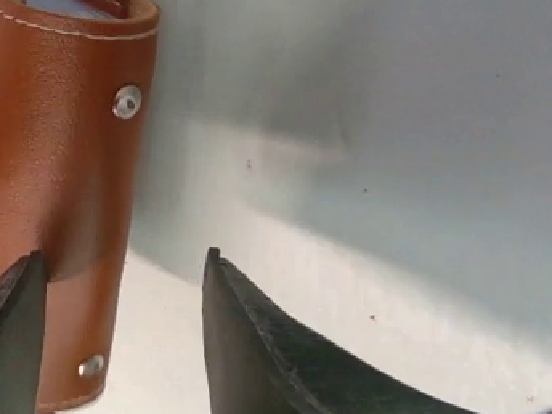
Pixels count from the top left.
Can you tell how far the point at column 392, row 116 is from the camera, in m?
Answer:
Around 0.131 m.
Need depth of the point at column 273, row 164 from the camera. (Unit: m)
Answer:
Depth: 0.154 m.
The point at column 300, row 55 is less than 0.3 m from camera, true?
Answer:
yes
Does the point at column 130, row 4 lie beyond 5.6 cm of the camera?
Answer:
yes
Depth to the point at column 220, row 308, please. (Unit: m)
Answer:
0.118 m from the camera.
